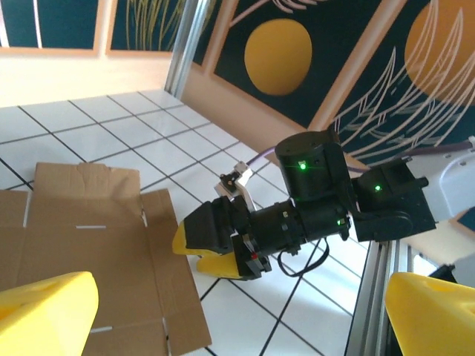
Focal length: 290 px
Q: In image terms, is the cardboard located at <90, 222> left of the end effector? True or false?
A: True.
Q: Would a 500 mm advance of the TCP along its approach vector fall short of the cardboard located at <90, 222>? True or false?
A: False.
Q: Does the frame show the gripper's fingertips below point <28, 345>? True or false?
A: False.
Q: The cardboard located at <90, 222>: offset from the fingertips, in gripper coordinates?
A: Left: 211 mm, down: 166 mm and forward: 275 mm.
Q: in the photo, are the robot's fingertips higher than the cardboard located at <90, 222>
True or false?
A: False.
